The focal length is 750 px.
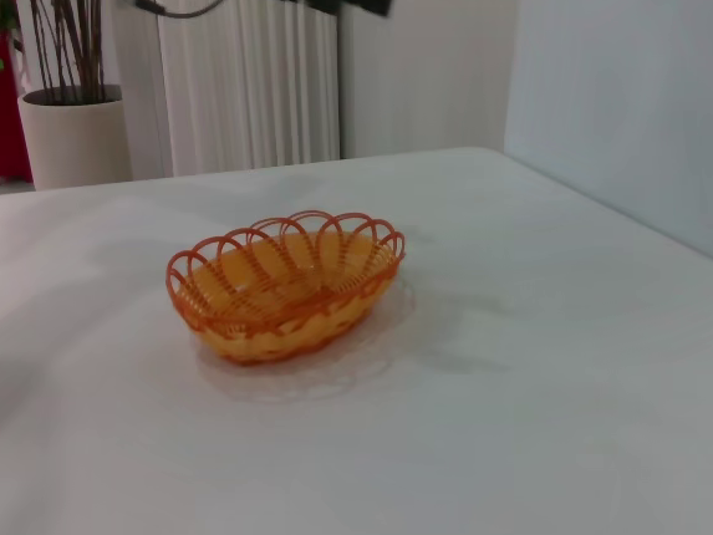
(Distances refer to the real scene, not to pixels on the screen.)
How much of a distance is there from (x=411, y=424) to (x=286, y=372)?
0.087 metres

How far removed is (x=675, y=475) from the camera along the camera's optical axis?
1.181 ft

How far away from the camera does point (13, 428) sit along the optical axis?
0.398 m

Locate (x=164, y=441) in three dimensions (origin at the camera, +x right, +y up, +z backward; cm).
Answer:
(-9.8, -8.9, -38.7)

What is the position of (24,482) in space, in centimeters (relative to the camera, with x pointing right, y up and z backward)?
(-15.7, -10.2, -36.1)

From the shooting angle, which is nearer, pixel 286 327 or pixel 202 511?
pixel 202 511

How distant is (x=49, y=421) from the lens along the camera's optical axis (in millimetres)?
405

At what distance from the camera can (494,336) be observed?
48.1cm

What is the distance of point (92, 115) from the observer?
70.83 inches

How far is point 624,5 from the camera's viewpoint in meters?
0.659

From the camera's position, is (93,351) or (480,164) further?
(480,164)

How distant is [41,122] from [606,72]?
147.8 cm

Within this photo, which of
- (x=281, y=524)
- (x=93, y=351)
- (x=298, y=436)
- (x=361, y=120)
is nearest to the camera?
(x=281, y=524)

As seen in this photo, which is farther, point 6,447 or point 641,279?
point 641,279

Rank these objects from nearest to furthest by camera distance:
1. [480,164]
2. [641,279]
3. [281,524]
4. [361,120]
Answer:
[281,524]
[641,279]
[480,164]
[361,120]

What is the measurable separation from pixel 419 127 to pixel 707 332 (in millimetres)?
928

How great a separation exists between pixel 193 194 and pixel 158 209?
0.156 feet

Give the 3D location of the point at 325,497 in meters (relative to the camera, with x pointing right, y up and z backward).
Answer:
(-0.014, -0.106, -0.347)

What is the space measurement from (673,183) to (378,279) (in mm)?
296

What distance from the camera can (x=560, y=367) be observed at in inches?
17.56

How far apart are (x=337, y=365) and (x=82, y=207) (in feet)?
1.237

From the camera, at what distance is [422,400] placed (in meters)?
0.417

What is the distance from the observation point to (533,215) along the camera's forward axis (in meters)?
0.682
